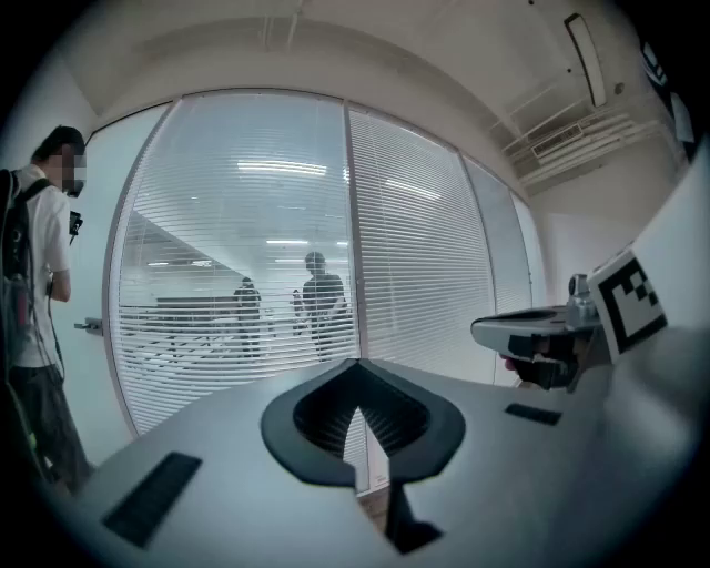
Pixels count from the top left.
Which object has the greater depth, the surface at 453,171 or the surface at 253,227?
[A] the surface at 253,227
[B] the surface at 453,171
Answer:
[B] the surface at 453,171
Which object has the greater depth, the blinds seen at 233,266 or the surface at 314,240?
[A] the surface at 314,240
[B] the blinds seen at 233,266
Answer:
[A] the surface at 314,240
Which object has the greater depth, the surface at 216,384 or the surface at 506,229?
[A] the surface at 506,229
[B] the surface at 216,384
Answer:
[A] the surface at 506,229
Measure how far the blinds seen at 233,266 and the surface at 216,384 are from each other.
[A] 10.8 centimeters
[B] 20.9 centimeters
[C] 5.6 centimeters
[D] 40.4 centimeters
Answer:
[D] 40.4 centimeters
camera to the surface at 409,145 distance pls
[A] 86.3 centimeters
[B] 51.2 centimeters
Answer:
[A] 86.3 centimeters
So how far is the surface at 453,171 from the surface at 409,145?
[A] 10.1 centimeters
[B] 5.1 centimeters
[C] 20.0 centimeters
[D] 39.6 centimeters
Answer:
[D] 39.6 centimeters
